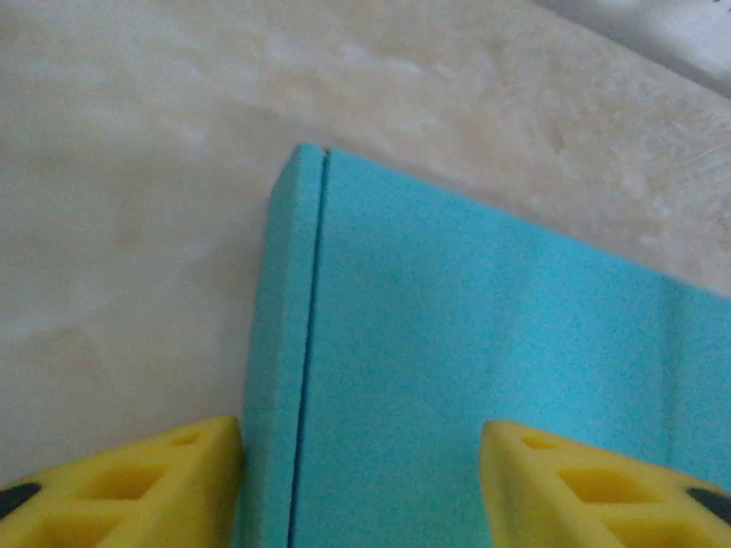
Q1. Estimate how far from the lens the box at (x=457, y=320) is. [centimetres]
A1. Approximately 10.7 cm.

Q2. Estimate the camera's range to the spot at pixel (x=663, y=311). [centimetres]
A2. Approximately 14.7 cm.

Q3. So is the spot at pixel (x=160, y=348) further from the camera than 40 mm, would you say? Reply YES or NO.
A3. YES.

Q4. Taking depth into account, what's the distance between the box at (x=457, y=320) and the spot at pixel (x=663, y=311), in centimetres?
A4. Approximately 8.7 cm.

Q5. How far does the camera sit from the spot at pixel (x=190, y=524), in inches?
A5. Approximately 2.7 in.

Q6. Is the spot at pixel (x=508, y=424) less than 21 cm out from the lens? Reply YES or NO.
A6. YES.

